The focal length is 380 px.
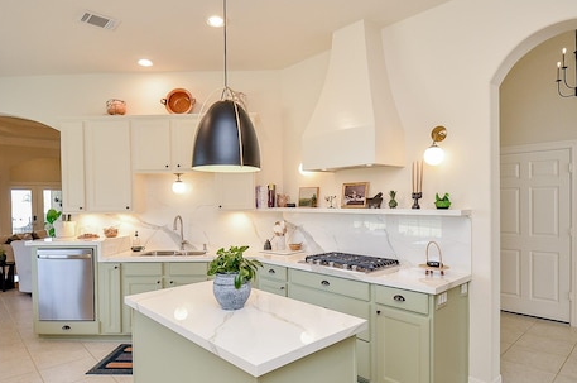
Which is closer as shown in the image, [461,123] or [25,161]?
[461,123]

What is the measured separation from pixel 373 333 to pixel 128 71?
3.98 metres

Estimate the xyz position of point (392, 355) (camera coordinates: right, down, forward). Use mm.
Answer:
(753, 1199, 2703)

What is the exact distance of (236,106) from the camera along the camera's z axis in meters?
2.09

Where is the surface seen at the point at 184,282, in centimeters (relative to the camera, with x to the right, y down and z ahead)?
(-110, 97, 395)

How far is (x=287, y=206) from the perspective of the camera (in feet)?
14.1

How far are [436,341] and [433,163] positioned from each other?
139cm

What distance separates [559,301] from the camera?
4369 millimetres

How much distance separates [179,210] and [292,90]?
77.3 inches

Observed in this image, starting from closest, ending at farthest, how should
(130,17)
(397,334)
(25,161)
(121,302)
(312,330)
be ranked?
(312,330)
(397,334)
(130,17)
(121,302)
(25,161)

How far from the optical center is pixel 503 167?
4.83 m

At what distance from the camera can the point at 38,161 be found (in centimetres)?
921

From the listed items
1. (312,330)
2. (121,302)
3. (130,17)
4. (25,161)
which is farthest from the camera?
(25,161)

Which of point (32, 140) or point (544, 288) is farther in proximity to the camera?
point (32, 140)

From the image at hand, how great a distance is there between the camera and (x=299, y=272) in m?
3.39

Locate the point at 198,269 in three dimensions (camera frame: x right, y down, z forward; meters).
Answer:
(-0.95, 0.84, 3.97)

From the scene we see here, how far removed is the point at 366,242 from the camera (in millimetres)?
3621

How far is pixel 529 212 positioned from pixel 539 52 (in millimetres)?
1852

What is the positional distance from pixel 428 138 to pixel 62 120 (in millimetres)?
3849

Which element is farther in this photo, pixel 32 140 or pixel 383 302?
pixel 32 140

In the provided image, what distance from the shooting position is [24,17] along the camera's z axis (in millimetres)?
3249

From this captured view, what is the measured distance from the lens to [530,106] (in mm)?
4627

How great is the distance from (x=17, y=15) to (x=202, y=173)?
87.0 inches
